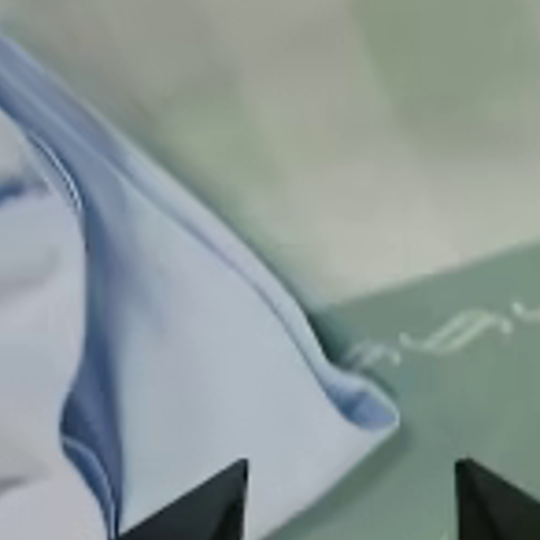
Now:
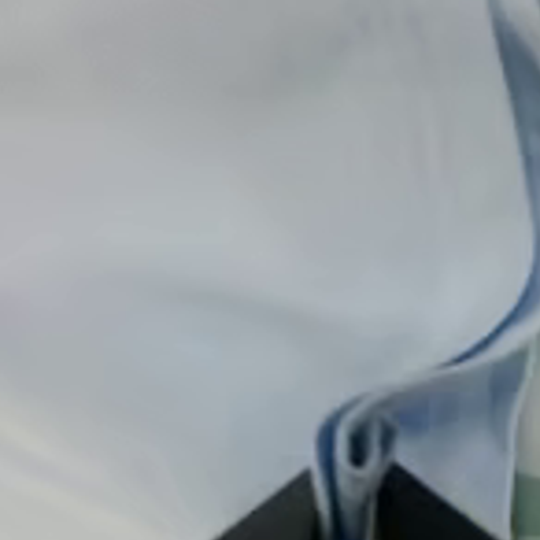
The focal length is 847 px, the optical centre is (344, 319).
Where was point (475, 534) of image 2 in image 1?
on the gripper
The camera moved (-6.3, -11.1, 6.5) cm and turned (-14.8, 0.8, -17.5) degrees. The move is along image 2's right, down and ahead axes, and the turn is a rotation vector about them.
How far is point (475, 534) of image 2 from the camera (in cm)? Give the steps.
Same point in image 1: it moves with the camera, so can't triangulate
Depth by eye ≈ 15.0 cm
